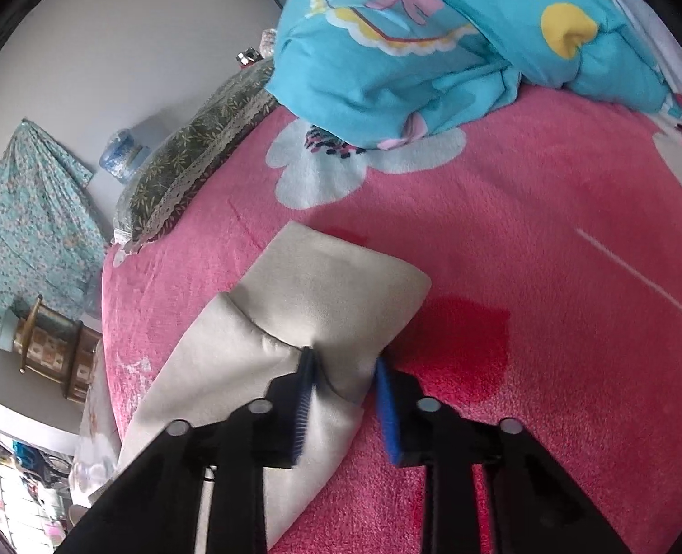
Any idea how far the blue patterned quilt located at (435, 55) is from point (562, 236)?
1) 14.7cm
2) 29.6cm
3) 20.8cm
1
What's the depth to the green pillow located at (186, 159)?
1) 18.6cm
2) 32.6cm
2
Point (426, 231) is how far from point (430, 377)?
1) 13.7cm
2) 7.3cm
2
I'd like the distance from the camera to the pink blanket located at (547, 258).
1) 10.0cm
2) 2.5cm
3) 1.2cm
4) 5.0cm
1
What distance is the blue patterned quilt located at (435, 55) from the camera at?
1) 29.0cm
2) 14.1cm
2
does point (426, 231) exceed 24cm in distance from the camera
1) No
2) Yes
1
